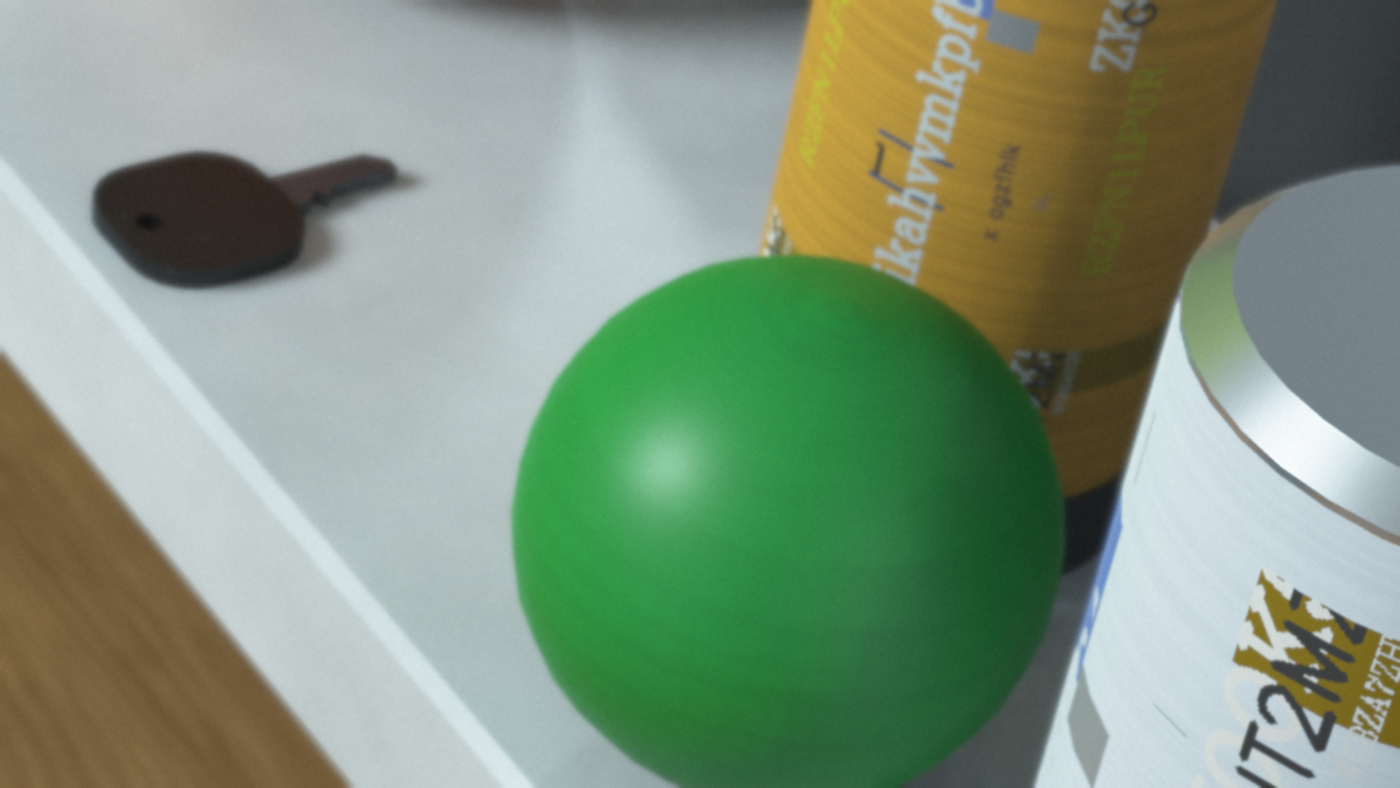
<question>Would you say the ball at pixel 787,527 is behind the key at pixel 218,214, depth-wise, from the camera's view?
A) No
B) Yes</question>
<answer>A</answer>
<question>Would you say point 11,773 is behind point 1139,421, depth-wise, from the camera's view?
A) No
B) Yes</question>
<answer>B</answer>
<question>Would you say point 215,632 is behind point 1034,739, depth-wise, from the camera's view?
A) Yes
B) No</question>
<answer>A</answer>
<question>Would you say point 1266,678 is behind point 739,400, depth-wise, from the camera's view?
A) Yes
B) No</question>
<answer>B</answer>
